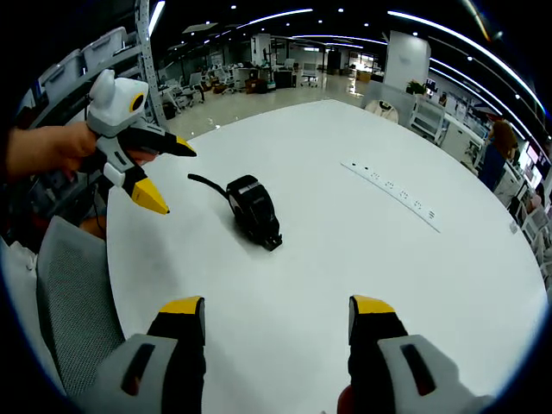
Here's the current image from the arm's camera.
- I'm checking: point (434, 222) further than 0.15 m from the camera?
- yes
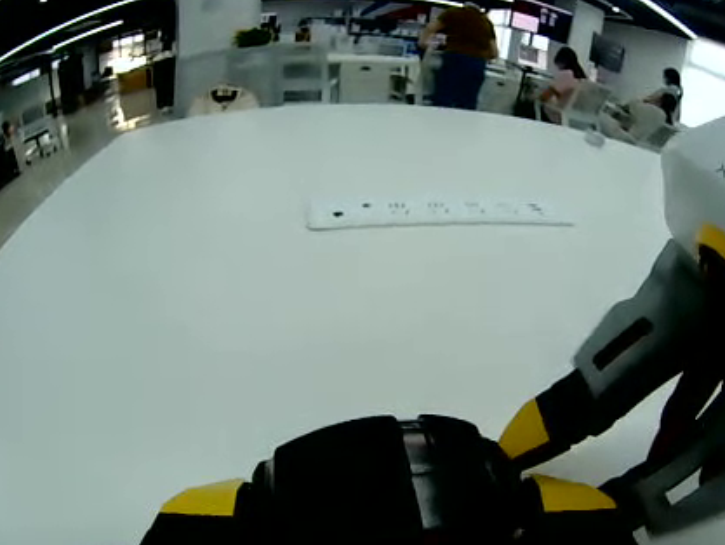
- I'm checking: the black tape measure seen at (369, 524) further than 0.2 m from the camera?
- no
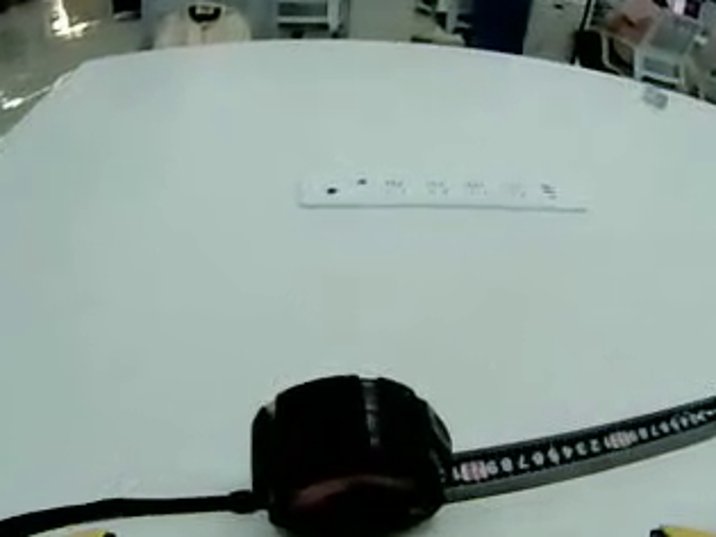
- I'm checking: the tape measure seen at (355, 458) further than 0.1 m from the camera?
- yes
